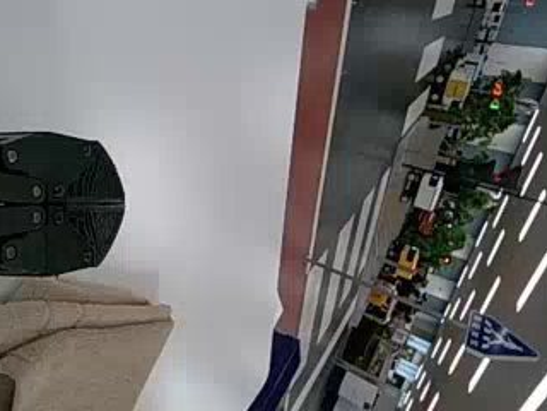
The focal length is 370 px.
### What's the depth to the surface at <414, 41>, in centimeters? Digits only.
512.9

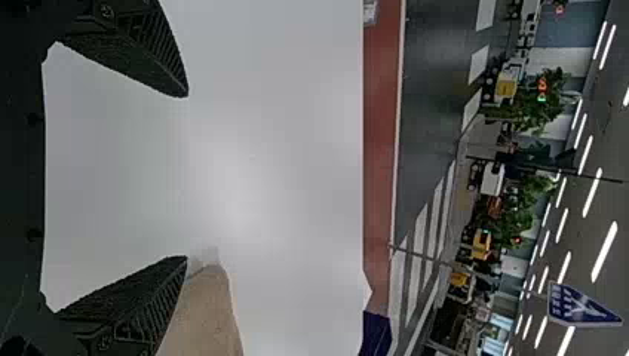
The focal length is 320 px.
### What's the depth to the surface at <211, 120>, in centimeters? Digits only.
31.3

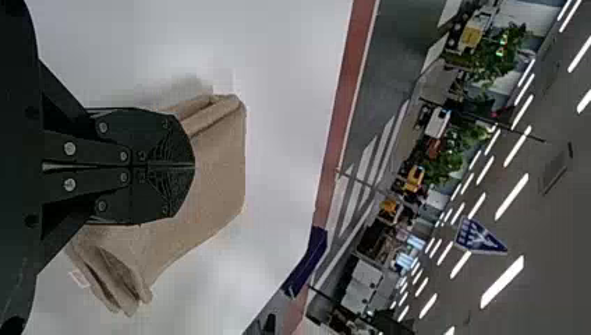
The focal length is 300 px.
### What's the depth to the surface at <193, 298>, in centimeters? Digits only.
49.2

